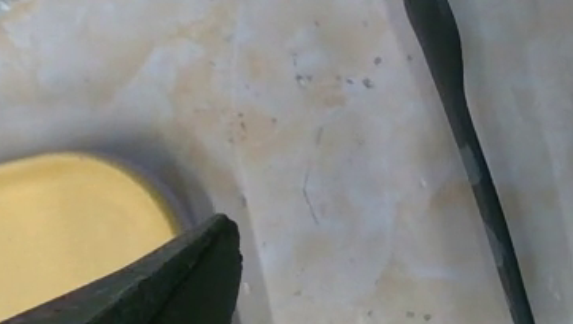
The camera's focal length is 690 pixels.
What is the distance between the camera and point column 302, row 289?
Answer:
approx. 22.4 centimetres
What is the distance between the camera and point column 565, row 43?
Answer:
approx. 20.0 centimetres
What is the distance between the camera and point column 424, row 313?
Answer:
approx. 21.5 centimetres
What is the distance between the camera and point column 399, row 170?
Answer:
approx. 21.4 centimetres
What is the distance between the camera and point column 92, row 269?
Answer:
approx. 22.8 centimetres
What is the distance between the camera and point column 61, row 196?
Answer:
approx. 22.7 centimetres
